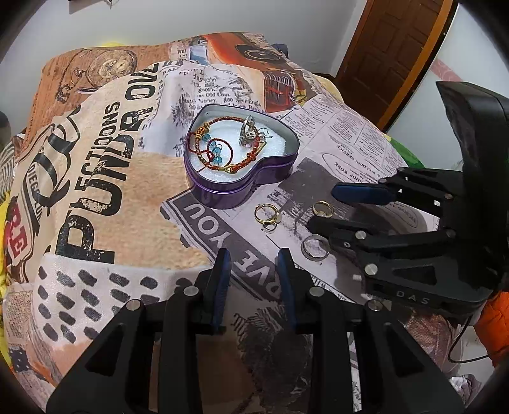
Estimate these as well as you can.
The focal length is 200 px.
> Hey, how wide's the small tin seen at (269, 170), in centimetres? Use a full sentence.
The real width of the small tin seen at (269, 170) is roughly 9.3 centimetres.
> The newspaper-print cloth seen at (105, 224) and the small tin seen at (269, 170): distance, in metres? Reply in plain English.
Straight-line distance, the newspaper-print cloth seen at (105, 224) to the small tin seen at (269, 170): 0.131 metres.
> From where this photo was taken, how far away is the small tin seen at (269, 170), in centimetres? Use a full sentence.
From where the picture was taken, the small tin seen at (269, 170) is about 16.1 centimetres away.
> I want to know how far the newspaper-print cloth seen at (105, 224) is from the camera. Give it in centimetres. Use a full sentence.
The newspaper-print cloth seen at (105, 224) sits 9.6 centimetres from the camera.
